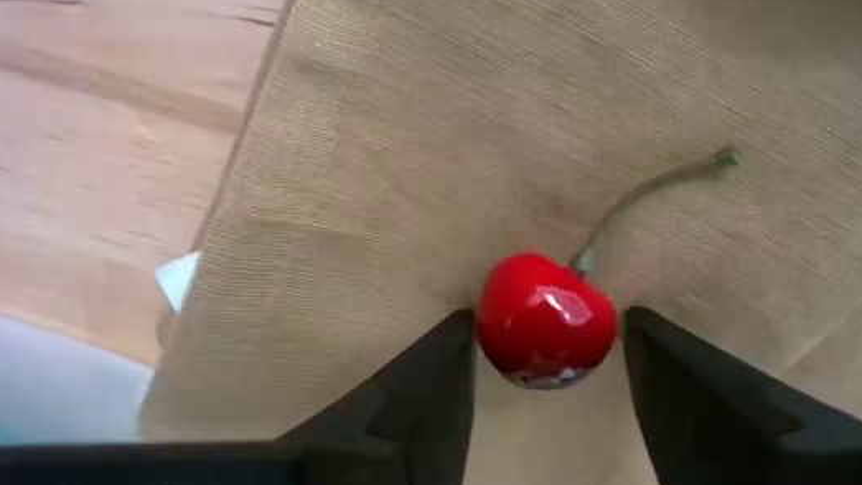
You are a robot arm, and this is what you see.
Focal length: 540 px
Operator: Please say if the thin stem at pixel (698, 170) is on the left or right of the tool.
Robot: right
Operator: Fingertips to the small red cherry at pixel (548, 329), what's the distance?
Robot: Estimated at 1.7 centimetres.
